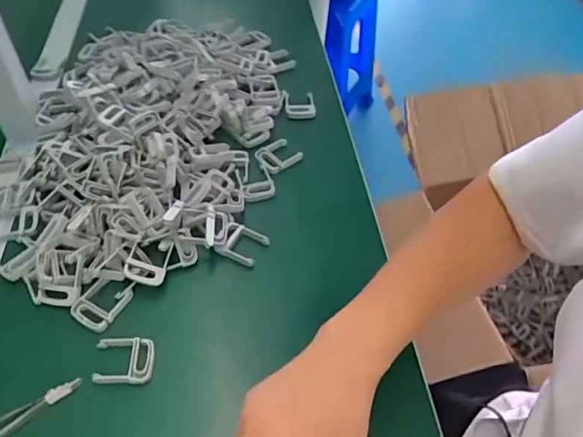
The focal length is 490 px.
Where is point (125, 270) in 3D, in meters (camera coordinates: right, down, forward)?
(-0.157, 0.049, 0.454)

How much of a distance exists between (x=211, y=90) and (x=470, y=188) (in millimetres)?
357

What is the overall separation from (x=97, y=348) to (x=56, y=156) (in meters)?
0.242

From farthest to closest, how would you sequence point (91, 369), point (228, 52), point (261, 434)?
point (228, 52)
point (91, 369)
point (261, 434)

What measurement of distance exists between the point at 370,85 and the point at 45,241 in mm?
2014

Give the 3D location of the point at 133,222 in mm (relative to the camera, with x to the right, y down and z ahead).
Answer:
(-162, 4, 490)

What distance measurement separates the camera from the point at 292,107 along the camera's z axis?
2.171ft

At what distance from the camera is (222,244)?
495 millimetres

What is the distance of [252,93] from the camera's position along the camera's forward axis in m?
0.672

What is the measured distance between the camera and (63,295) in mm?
447

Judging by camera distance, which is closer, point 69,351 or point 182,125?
point 69,351

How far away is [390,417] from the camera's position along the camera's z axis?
42.3 centimetres

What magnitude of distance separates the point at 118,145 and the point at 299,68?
0.327m

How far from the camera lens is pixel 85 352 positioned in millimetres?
433

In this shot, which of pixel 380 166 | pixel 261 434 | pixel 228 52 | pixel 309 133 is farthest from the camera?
pixel 380 166

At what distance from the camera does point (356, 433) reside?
1.112 feet

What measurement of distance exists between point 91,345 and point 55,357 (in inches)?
1.50

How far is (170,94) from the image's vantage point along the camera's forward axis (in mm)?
618

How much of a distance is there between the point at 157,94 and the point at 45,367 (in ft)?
1.140

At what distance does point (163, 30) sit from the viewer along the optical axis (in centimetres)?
81.0

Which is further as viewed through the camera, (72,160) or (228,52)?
(228,52)

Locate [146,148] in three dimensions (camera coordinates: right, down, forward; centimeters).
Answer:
(-17.2, -8.4, 56.7)

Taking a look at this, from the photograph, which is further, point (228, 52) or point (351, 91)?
point (351, 91)
